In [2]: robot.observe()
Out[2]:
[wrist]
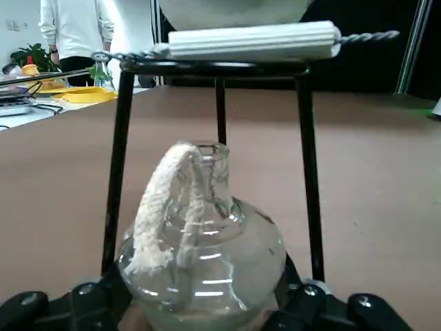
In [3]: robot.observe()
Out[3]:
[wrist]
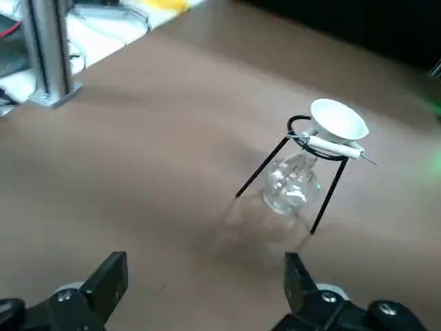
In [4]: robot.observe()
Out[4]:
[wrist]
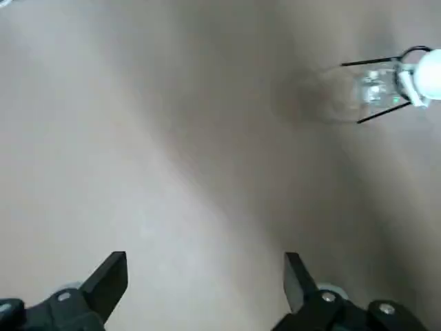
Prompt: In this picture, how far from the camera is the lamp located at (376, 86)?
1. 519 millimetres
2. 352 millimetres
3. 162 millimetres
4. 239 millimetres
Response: 1

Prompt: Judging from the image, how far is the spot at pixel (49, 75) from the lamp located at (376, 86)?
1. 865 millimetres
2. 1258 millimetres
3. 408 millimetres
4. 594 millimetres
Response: 4

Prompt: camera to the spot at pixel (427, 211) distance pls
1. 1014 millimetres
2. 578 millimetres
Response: 2

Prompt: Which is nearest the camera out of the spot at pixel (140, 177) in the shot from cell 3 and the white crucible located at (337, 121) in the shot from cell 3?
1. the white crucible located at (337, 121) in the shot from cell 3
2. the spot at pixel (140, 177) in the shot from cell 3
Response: 1

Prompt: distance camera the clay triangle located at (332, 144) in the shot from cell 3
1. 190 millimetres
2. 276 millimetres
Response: 2

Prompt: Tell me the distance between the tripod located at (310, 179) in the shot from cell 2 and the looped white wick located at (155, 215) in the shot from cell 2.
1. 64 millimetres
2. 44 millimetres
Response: 1

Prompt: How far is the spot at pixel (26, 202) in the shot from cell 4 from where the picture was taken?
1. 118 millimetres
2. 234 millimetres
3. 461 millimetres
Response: 3

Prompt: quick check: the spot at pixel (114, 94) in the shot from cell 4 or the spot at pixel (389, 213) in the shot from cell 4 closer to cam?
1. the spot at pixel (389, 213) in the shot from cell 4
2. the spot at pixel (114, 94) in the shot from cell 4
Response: 2

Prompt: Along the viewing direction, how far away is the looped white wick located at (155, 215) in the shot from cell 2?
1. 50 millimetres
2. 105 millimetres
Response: 2

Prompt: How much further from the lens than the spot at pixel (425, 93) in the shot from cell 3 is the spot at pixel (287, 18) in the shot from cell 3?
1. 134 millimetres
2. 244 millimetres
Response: 2

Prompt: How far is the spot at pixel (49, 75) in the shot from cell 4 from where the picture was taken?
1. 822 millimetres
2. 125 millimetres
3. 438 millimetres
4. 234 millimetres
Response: 3

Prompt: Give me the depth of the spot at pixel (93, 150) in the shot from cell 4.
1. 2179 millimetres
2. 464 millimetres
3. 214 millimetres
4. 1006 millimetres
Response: 2

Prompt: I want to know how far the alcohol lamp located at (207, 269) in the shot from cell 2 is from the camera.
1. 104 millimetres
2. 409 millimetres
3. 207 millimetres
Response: 1

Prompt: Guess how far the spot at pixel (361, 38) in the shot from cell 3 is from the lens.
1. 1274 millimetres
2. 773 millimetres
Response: 1

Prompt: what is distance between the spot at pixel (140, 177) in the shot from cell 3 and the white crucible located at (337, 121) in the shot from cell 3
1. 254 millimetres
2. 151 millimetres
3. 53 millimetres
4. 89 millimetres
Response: 1

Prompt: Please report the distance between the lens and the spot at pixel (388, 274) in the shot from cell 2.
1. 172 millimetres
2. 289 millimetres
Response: 1

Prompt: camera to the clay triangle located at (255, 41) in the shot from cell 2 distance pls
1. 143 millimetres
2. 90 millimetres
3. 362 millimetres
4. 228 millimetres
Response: 2

